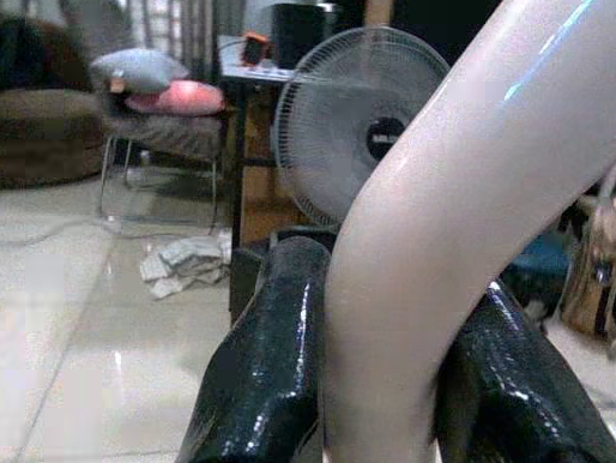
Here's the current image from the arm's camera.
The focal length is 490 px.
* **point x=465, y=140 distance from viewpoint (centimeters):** 5.9
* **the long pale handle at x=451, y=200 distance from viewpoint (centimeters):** 6.0
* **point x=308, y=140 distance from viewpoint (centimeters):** 95.4
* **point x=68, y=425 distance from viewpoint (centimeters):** 97.9
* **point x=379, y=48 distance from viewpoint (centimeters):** 93.1
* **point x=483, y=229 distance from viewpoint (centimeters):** 6.0
